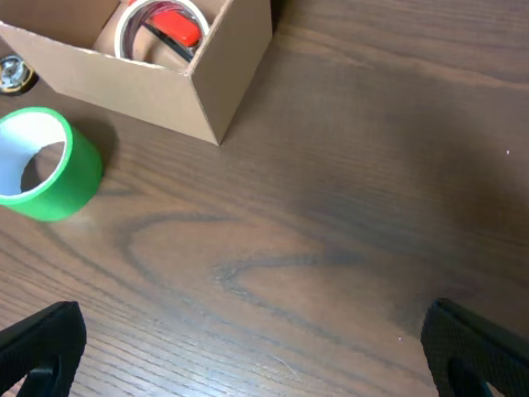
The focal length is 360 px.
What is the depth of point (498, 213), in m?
0.278
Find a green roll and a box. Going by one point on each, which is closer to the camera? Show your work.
Green roll: at (32, 128), depth ≈ 32.0 cm
Box: at (182, 99), depth ≈ 26.6 cm
Compare the depths: 26.6 < 32.0
Closer: box
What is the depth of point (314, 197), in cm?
30.0
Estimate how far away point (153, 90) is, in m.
0.272
